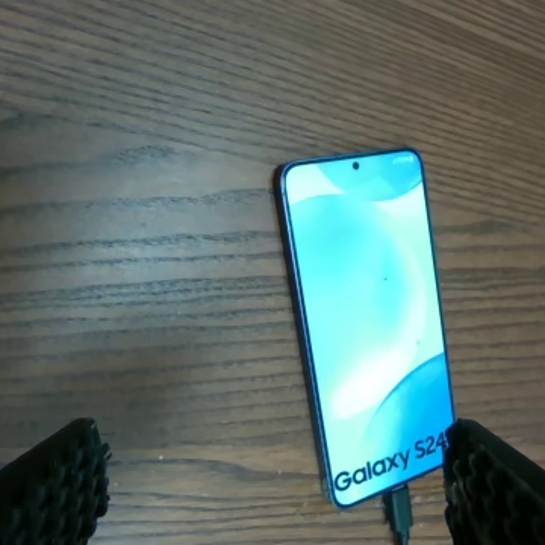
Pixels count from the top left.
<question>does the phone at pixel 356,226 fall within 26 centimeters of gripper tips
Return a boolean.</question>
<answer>true</answer>
